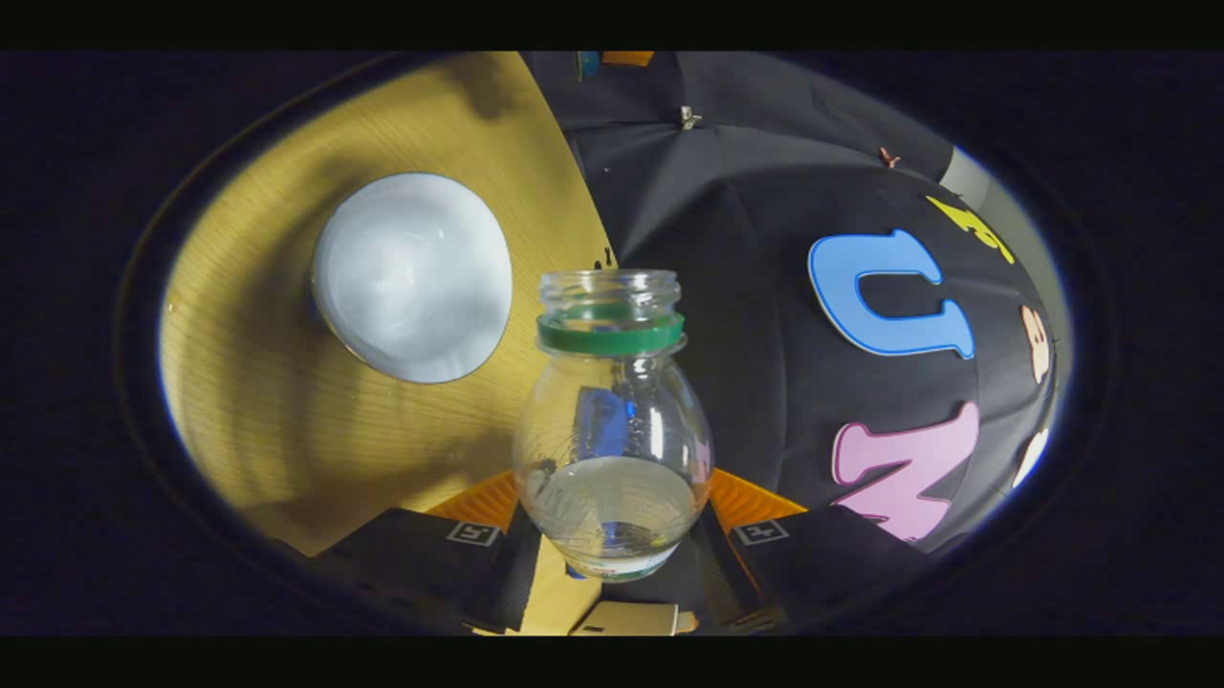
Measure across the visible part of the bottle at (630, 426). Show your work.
True size ≈ 6.0 cm
Edges: (518, 426), (708, 426)
Apparent size = 708 - 518 = 190 px
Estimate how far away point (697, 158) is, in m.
0.409
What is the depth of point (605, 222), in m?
0.475
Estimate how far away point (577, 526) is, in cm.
8.3
